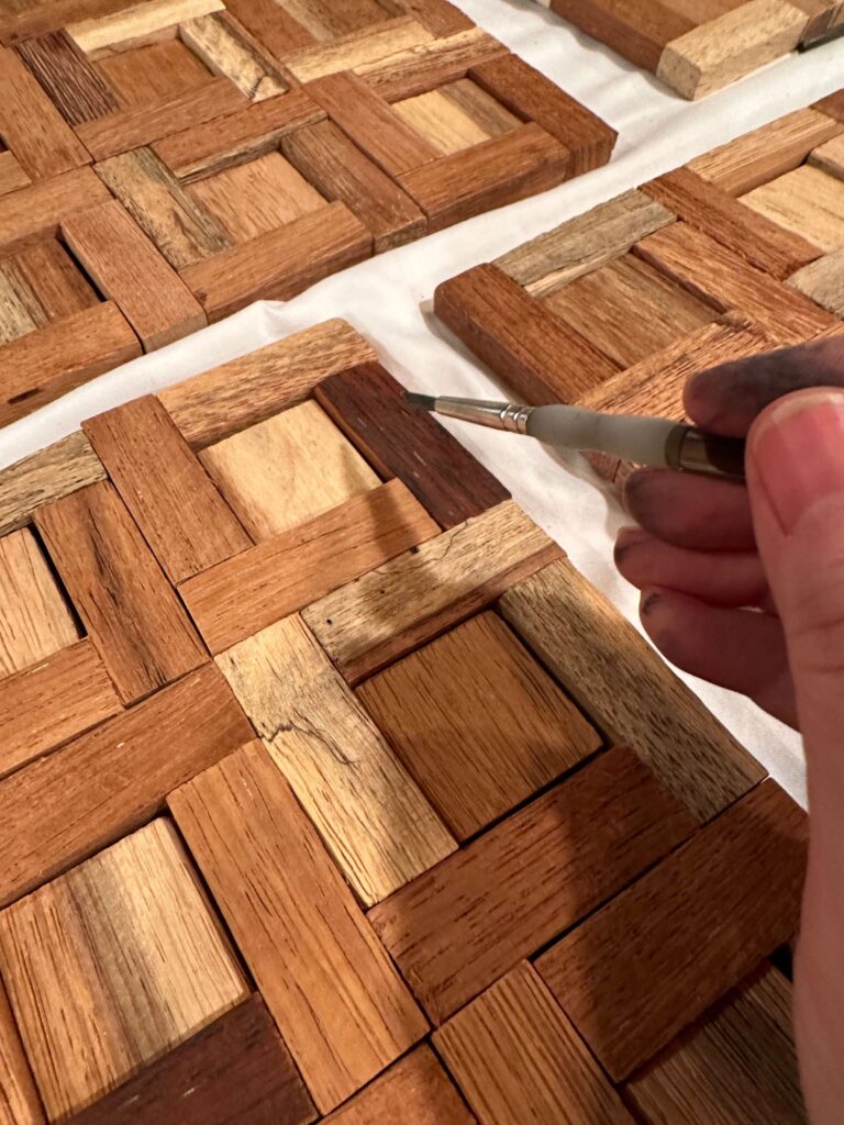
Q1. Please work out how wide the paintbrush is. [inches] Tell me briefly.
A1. Maybe 0.3 in.

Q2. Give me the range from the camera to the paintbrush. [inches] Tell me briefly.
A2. It's about 11.0 in away.

